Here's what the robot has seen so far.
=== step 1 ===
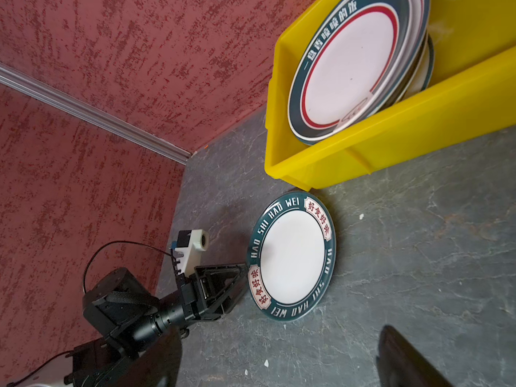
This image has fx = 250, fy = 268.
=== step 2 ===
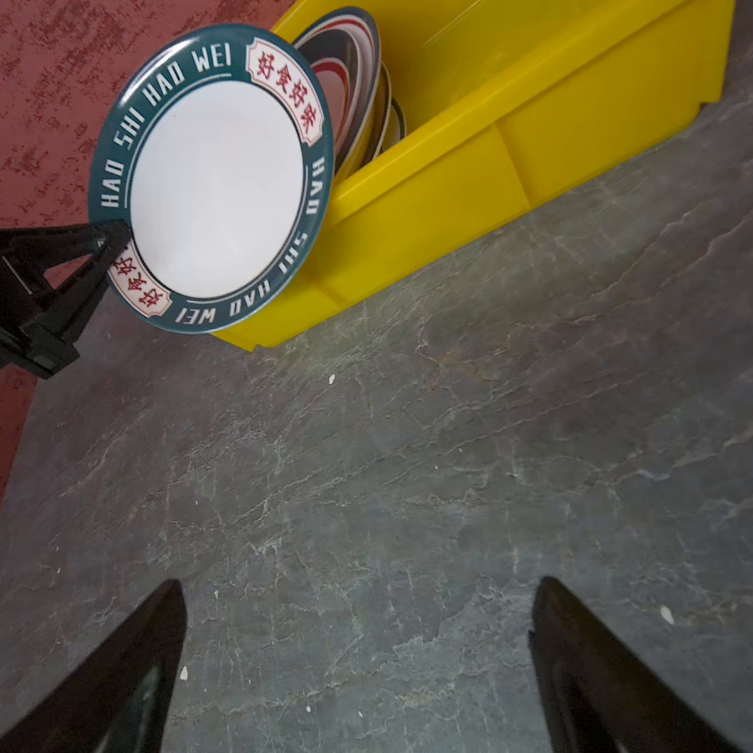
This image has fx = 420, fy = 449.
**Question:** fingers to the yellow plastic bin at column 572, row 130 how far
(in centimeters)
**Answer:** 23.5 centimetres.

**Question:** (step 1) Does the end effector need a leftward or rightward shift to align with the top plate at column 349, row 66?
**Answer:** Right.

